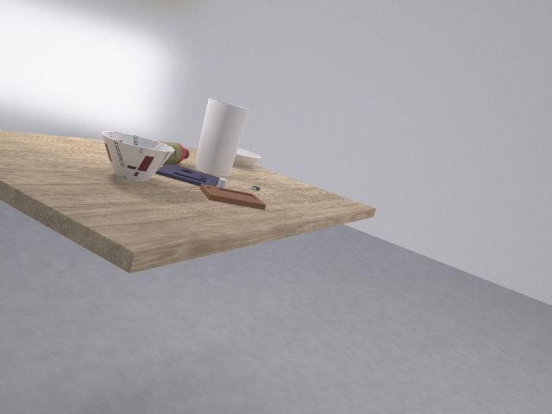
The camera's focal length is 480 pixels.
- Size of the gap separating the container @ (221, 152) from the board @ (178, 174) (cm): 6 centimeters
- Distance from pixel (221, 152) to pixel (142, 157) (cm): 37 centimeters
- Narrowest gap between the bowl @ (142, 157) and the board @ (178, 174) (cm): 5 centimeters
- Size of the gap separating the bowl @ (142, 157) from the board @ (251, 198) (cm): 10 centimeters
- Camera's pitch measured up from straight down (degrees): 78 degrees
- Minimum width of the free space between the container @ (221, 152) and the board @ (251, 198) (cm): 21 centimeters
